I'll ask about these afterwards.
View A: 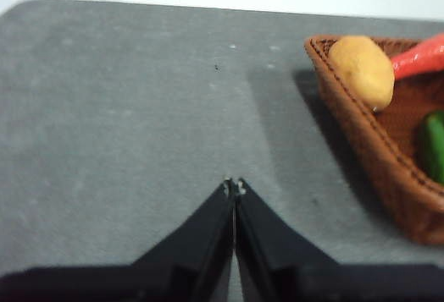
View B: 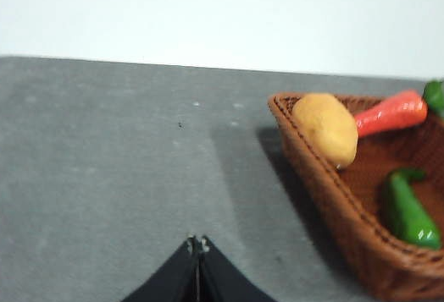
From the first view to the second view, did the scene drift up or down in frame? down
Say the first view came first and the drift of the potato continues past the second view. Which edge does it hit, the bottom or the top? the bottom
